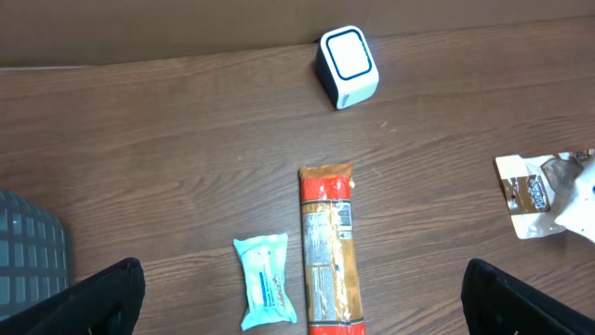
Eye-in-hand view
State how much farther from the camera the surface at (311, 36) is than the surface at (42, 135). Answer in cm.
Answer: around 11.8 centimetres
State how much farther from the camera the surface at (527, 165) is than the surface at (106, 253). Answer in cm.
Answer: around 12.7 centimetres
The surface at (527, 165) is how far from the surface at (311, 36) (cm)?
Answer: around 50.5 centimetres
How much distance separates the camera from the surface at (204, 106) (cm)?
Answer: around 56.6 centimetres
